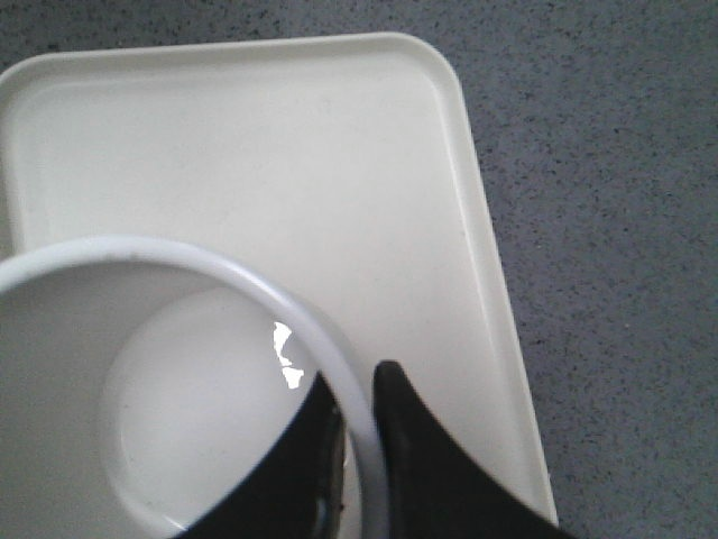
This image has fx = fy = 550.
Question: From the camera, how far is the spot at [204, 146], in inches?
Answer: 10.3 inches.

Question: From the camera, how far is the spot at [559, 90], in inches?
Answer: 12.2 inches.

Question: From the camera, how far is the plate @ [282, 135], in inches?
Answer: 10.6 inches.

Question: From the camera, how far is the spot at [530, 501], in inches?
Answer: 10.5 inches.

